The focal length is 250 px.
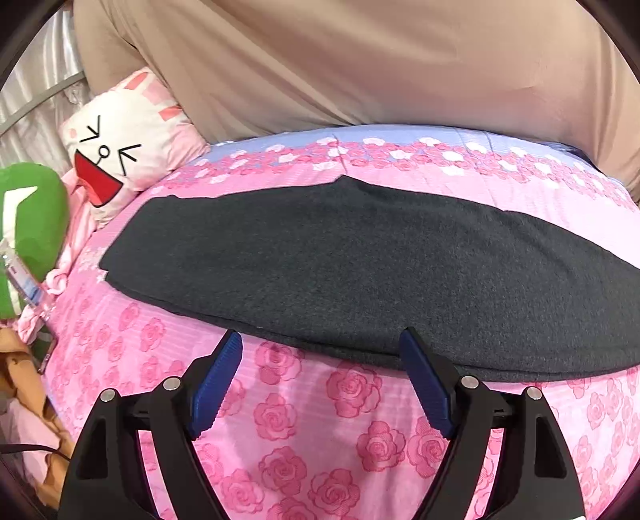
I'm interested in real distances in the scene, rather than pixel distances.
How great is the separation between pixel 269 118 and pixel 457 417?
23.41 inches

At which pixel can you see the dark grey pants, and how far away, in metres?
(360, 264), 0.201 metres

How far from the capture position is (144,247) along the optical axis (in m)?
0.25

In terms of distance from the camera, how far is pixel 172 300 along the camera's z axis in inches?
7.37

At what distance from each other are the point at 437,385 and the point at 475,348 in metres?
0.09

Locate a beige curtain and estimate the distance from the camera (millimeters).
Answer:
(360,60), 301 millimeters

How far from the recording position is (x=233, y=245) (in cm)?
23.4

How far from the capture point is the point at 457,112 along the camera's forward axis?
1.140ft

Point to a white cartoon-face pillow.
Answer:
[120, 152]

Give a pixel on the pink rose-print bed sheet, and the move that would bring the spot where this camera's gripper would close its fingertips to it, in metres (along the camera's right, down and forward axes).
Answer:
[304,432], offset (-0.010, 0.066, -0.002)

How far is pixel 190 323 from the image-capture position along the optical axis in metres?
0.20

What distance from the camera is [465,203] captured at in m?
0.22

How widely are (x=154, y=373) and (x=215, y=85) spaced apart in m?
0.56

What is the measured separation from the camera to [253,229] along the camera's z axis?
248 millimetres

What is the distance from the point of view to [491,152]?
0.33m

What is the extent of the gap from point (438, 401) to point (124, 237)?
1.220 feet

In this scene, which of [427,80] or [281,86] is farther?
[281,86]

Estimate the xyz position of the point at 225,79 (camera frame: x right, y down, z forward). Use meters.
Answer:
(-0.204, -0.403, 0.380)

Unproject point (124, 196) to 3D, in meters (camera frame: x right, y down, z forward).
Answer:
(-0.463, -0.170, 0.424)

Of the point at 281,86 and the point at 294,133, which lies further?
the point at 294,133

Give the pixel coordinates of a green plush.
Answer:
[27,224]

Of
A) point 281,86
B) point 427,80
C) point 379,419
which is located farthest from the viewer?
point 281,86
